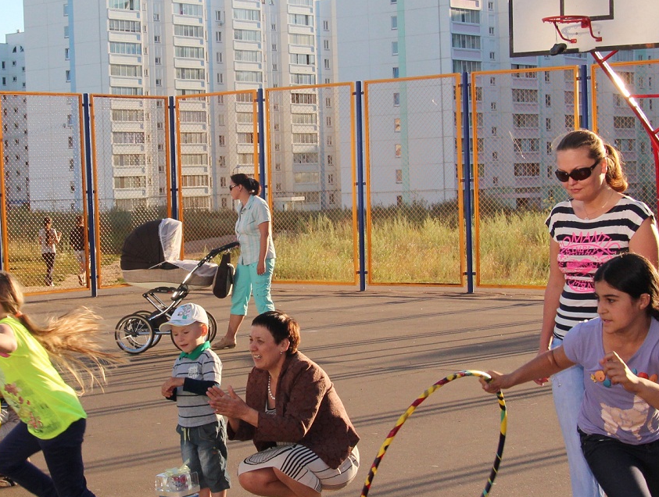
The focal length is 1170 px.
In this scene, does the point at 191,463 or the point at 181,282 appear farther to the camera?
the point at 181,282

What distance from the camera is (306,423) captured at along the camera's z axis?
5.57 meters

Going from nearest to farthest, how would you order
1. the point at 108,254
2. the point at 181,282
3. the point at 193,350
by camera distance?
the point at 193,350, the point at 181,282, the point at 108,254

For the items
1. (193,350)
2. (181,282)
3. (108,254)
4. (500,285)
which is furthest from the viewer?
(108,254)

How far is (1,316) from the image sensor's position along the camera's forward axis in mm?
5822

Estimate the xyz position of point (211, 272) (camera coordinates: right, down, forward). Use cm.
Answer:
(-128, 26, 1272)

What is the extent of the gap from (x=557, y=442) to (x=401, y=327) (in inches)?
244

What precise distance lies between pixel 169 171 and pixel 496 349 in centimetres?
970

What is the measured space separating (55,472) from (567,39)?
10.7 metres

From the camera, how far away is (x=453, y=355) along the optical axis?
11.5 meters

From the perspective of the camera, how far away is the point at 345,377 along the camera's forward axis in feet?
34.6

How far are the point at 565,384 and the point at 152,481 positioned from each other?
293 cm

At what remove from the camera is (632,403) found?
14.6ft

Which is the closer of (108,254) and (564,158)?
(564,158)

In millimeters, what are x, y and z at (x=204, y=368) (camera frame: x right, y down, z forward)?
(-629, 603, 5894)

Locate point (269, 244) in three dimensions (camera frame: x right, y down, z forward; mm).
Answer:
(-626, -45, 12185)

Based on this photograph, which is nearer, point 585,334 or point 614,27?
point 585,334

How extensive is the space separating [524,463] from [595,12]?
868cm

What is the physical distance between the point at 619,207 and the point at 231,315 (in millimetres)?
7830

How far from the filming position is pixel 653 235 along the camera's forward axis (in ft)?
16.7

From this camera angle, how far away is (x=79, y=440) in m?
5.54

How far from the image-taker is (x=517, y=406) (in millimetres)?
8942

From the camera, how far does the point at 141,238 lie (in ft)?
41.8
